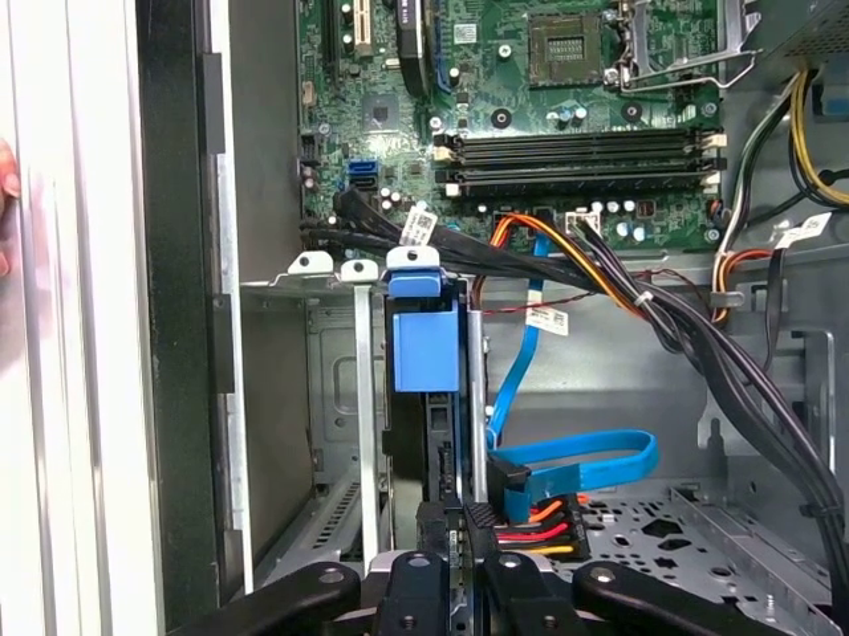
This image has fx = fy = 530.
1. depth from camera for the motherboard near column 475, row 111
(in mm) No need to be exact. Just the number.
312
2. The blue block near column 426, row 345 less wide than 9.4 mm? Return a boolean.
False
